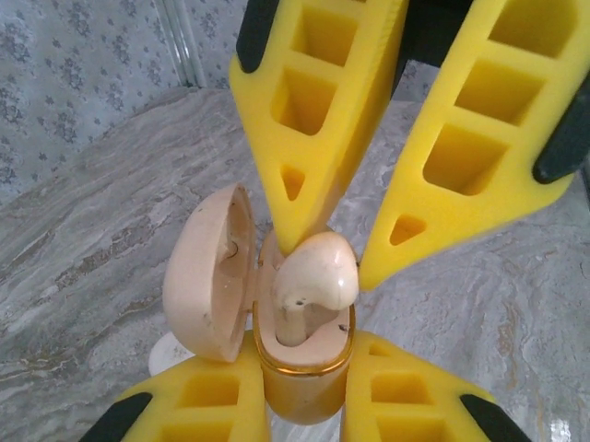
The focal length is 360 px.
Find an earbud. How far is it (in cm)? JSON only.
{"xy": [313, 276], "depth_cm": 6.4}
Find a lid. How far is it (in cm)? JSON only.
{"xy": [207, 276], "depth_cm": 6.4}
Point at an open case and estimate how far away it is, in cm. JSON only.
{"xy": [300, 396], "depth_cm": 7.3}
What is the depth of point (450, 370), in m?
0.273
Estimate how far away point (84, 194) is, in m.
0.488
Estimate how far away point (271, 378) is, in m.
0.072
